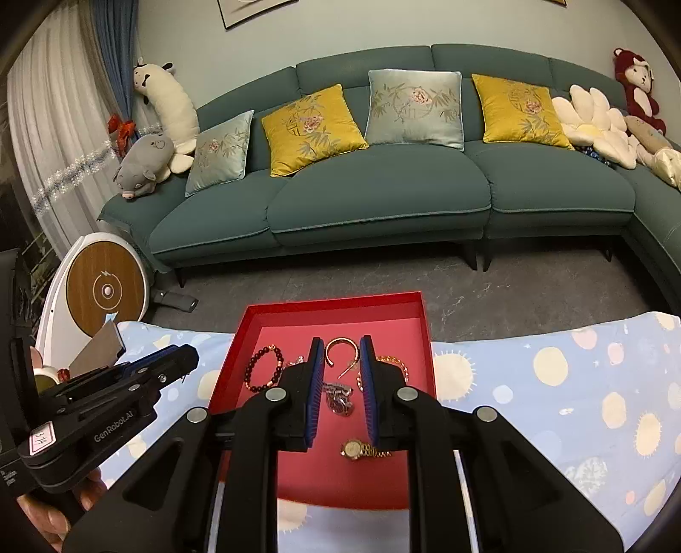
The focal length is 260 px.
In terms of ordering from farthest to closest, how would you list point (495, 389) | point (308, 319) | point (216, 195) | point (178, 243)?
point (216, 195)
point (178, 243)
point (308, 319)
point (495, 389)

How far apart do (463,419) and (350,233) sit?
0.73 m

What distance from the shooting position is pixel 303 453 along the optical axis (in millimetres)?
231

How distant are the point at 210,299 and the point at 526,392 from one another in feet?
4.02

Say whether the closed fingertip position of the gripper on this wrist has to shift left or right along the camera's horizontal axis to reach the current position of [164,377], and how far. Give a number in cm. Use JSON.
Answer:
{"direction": "left", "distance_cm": 10.6}

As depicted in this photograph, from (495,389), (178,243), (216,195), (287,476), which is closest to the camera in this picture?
(287,476)

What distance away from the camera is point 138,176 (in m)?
0.89

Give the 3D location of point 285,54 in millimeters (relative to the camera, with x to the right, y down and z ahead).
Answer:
(-313, -1248, 1056)

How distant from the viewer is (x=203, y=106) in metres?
1.23

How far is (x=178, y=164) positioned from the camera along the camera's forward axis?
1.15 metres

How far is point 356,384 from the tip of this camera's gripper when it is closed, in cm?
18.1

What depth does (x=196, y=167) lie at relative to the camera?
1.14 metres

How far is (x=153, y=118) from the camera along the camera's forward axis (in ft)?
4.19

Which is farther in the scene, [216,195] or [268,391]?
[216,195]

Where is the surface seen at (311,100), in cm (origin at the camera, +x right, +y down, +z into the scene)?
(-13.2, -79.9, 99.4)

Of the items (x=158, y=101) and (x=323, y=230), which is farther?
(x=158, y=101)

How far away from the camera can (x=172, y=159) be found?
1137 millimetres

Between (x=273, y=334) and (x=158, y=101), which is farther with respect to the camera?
(x=158, y=101)

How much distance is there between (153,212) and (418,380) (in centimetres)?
134.8

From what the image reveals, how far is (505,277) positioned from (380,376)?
0.94 m

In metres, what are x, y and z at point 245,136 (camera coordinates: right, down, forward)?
(-0.463, -0.679, 1.086)

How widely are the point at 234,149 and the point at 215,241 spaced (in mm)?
510

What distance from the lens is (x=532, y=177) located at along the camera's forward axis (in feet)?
1.98

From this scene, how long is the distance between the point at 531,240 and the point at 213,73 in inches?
79.18

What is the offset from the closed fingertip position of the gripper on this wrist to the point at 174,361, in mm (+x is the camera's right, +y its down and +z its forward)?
(-108, 19, 8)

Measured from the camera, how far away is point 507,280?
81.2 cm

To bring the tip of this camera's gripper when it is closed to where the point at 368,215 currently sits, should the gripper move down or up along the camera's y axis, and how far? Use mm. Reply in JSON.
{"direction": "up", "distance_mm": 211}
